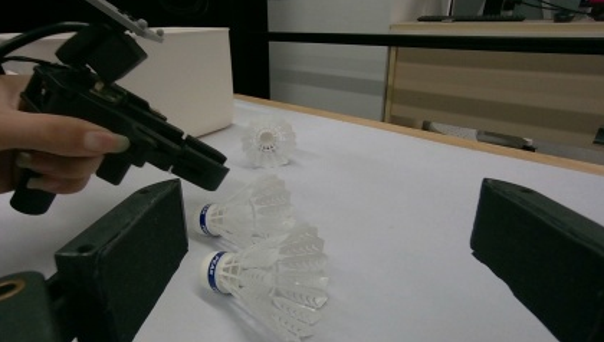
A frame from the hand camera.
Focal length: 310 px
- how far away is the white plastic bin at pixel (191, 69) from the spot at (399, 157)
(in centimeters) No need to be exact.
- A straight line from the spot at (399, 157) to the white plastic bin at pixel (191, 69) would be 29 centimeters long.
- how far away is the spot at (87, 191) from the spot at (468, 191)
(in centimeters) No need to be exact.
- A straight line from the spot at (468, 191) to the spot at (87, 191) would be 39 centimeters long.
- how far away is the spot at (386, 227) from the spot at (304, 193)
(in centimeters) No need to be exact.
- A straight line from the spot at (304, 193) to the spot at (386, 227) would be 9 centimeters long.
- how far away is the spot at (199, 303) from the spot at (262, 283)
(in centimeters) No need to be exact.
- A straight line from the spot at (262, 283) to the spot at (199, 303) would be 7 centimeters long.
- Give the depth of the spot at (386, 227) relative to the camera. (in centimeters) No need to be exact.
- The estimated depth of the spot at (386, 227) from the camera is 26 centimeters.
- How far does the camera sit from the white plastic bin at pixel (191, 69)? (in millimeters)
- Relative to the camera, the white plastic bin at pixel (191, 69) sits at a depth of 413 millimeters.
